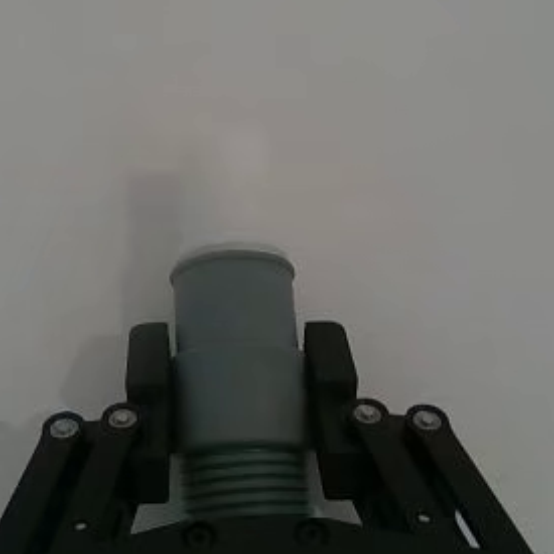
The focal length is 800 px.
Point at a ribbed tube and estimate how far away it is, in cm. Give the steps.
Pixel: (232, 482)
Edge pixels: (184, 485), (304, 479)
Size in the image = √((304 − 184)² + (485 − 479)²) = 120 px
Physical size ≈ 2.3 cm
Distance from the camera = focal length × physical size / size in the image = 800 × 2.3 / 120 = 15.3 cm
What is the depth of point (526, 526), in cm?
16.2
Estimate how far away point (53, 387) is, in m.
0.185
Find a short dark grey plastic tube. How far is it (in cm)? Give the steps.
Pixel: (240, 385)
Edge pixels: (176, 384), (302, 379)
Size in the image = √((302 − 176)² + (384 − 379)²) = 126 px
Physical size ≈ 2.5 cm
Distance from the camera = focal length × physical size / size in the image = 800 × 2.5 / 126 = 15.9 cm
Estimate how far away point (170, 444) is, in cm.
15.3
